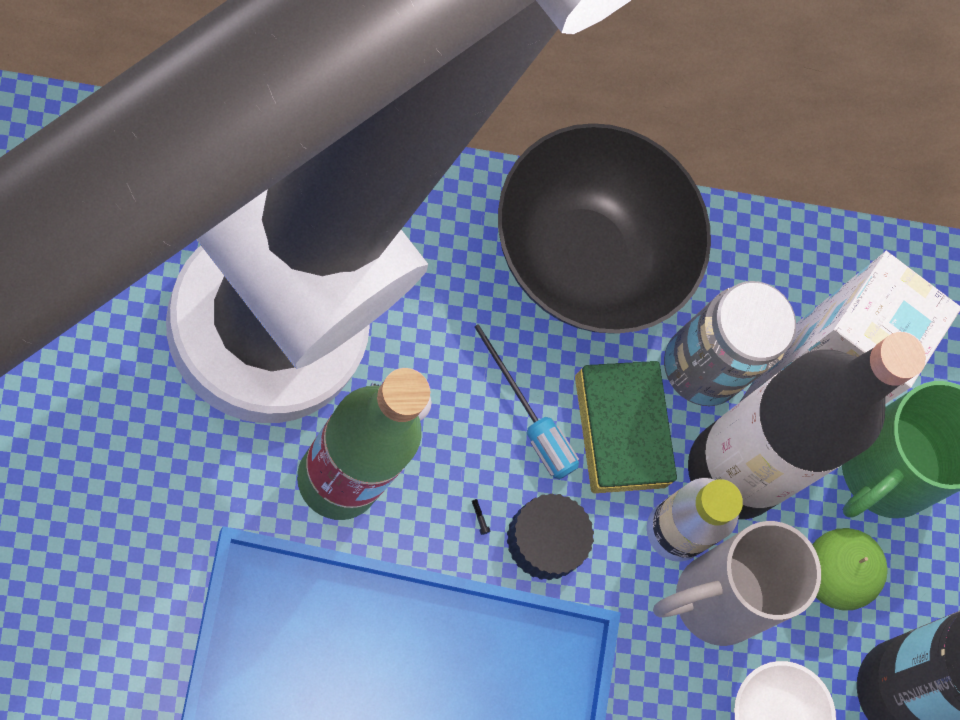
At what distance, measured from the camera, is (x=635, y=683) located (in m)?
1.611

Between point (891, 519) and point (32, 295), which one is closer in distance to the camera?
point (32, 295)

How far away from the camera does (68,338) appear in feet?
5.195

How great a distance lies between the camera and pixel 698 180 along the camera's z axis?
2168 mm

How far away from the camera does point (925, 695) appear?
154.9 cm

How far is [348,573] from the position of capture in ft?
5.186

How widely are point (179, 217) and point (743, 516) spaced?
0.738 metres

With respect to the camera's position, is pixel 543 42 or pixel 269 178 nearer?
pixel 269 178

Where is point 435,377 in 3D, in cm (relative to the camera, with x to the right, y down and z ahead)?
(-3.2, 1.3, 164.1)

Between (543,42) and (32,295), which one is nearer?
(32,295)

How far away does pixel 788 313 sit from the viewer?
1.591 metres

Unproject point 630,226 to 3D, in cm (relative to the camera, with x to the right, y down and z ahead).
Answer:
(11.4, -10.1, 170.6)

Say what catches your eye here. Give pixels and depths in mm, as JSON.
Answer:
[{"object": "sponge", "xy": [625, 427], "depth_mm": 1637}]

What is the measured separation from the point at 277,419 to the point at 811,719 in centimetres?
44.1

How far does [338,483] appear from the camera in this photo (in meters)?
1.508

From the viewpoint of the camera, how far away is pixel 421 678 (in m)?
1.572

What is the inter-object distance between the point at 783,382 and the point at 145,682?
18.70 inches

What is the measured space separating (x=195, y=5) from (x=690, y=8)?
1.357 ft
